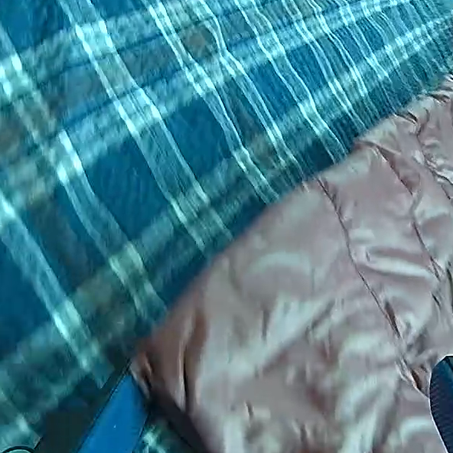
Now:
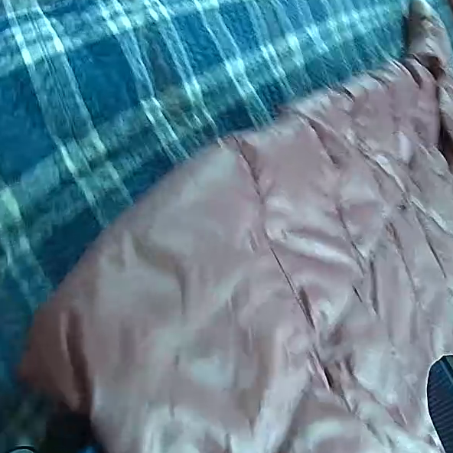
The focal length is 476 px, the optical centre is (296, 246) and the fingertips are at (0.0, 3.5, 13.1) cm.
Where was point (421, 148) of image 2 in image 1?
out of view
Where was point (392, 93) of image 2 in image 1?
[452, 109]
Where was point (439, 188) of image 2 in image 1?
out of view
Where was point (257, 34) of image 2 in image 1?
[323, 73]
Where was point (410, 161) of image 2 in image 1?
out of view
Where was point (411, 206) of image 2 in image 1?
out of view
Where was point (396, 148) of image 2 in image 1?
out of view
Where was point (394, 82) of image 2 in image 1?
out of view
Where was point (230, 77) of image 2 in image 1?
[305, 118]
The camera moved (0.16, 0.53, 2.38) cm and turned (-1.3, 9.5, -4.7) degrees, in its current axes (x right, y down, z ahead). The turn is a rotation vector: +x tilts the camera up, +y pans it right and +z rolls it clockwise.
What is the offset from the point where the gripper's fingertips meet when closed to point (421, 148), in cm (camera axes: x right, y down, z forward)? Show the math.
In image 1: out of view, so can't triangulate
Estimated depth ≈ 32.3 cm
Right of the camera ≈ 8.8 cm
Down from the camera ≈ -7.0 cm
From the fingertips = (right, down, depth) − fingertips = (8.8, -7.0, 32.3) − (0.0, 3.5, 13.1) = (8.8, -10.5, 19.2) cm
Would the fingertips close on that exact spot? no
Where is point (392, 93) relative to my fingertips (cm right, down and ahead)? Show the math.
In image 1: (452, 109)
Lens distortion: noticeable, but triangulation still works here
Without the rotation = (452, 109) rotated by (1.3, -9.5, 4.7) degrees = (380, 113)
Disparity in y = 113 − 93 = 20 px
Pixels from centre = 113 − 246 = -133 px
Depth = (focal length × move down − pixels from centre × move ahead) / disparity = (476 × 0.53 − (-133) × 2.38) / 20 = (252.28 − (-316.54)) / 20 = 568.82 / 20 = 28.4 cm
Right of the camera ≈ 6.0 cm
Down from the camera ≈ -9.6 cm
From the fingertips = (right, down, depth) − fingertips = (6.0, -9.6, 28.4) − (0.0, 3.5, 13.1) = (6.0, -13.1, 15.3) cm
Would the fingertips close on that exact spot? no
